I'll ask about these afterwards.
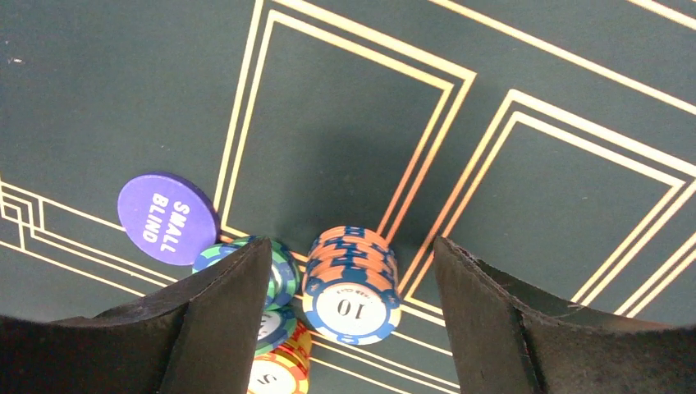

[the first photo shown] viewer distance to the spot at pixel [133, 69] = 0.14 meters
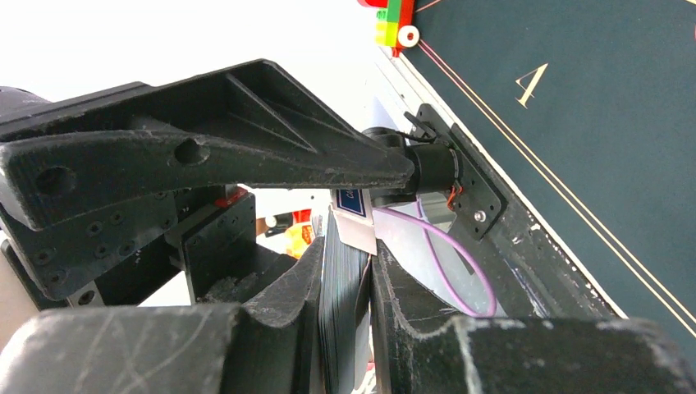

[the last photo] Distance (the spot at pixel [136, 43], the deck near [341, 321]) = 0.57 meters
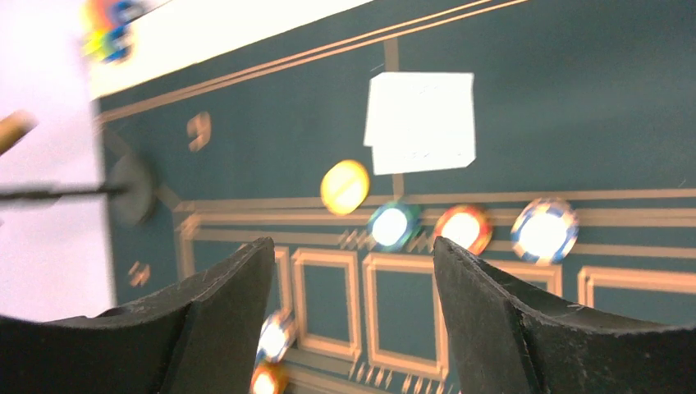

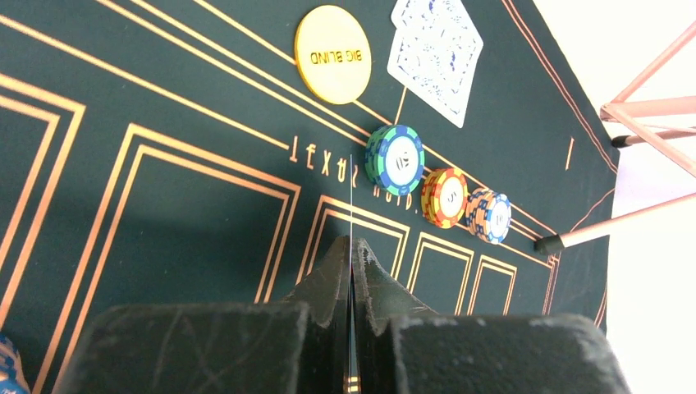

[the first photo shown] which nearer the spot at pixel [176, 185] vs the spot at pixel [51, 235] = the spot at pixel [176, 185]
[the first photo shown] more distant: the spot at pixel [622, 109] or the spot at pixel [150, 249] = the spot at pixel [150, 249]
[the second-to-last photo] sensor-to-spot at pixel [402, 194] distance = 0.33 meters
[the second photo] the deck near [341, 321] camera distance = 0.10 meters
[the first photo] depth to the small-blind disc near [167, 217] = 0.16 meters
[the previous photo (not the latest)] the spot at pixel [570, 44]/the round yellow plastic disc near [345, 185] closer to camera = the spot at pixel [570, 44]
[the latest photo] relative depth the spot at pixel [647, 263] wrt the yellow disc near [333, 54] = 0.38 meters
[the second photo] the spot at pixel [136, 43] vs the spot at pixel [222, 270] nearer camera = the spot at pixel [222, 270]
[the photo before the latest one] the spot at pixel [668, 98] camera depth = 0.23 meters
